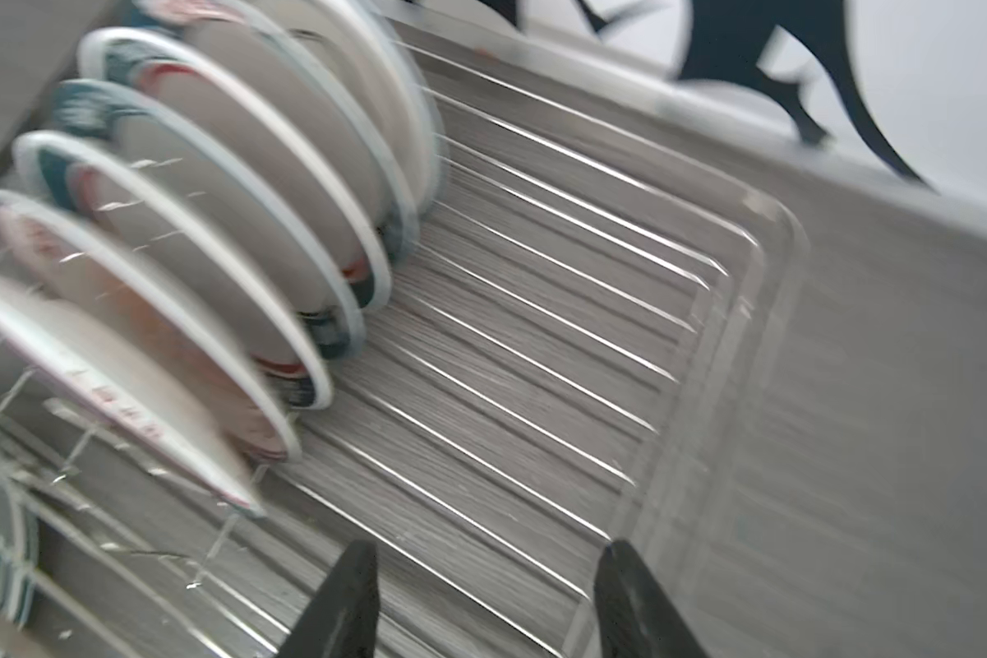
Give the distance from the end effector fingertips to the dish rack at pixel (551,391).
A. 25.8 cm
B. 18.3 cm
A
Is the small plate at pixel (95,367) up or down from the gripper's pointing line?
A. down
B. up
A
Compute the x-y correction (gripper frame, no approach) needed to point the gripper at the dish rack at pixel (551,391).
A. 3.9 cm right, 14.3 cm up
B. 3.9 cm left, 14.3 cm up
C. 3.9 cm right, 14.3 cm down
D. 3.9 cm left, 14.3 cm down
C
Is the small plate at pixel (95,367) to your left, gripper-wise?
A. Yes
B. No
A
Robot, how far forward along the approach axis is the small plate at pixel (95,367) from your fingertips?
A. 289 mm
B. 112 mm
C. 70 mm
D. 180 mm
B
